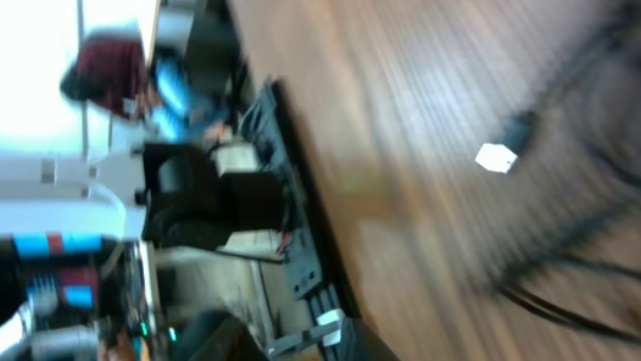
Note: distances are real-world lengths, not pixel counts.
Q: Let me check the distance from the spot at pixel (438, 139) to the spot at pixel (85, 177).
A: 26 centimetres
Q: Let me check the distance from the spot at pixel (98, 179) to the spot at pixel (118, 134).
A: 309 centimetres
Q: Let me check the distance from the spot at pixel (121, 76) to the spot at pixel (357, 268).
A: 233 centimetres
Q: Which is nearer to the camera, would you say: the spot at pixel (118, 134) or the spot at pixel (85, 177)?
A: The spot at pixel (85, 177)
